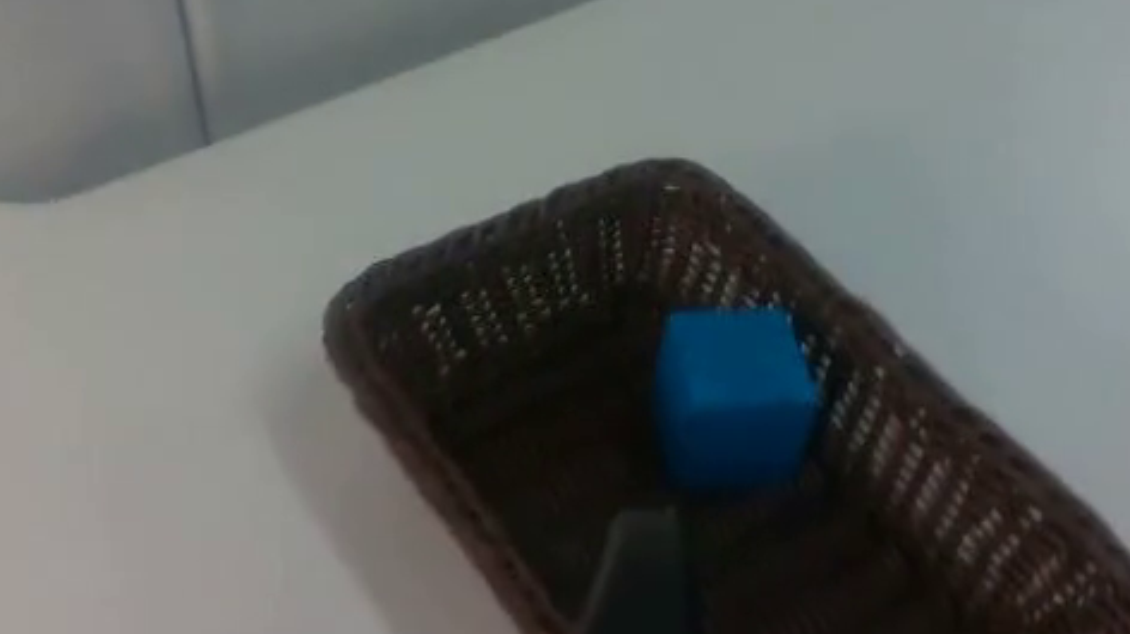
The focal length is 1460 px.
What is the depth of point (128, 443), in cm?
60.7
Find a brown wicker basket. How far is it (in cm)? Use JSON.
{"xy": [925, 594], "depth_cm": 55.4}
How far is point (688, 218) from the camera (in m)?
0.642
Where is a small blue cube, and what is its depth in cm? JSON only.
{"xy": [738, 403], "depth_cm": 55.0}
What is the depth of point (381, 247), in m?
0.698
